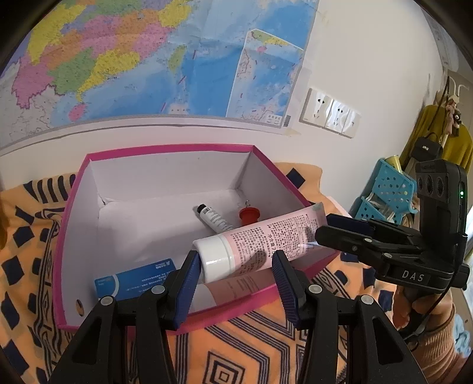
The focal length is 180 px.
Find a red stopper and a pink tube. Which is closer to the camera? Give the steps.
Red stopper: pixel (250, 214), depth ≈ 30.4 cm
Pink tube: pixel (266, 239), depth ≈ 13.8 cm
Compare the depths: 13.8 < 30.4
Answer: pink tube
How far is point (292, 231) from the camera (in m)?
0.152
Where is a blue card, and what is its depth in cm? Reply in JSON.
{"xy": [133, 279], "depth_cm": 17.4}
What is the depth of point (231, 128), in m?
0.332
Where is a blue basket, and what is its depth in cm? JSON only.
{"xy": [390, 189], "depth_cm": 61.3}
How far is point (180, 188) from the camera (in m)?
0.326
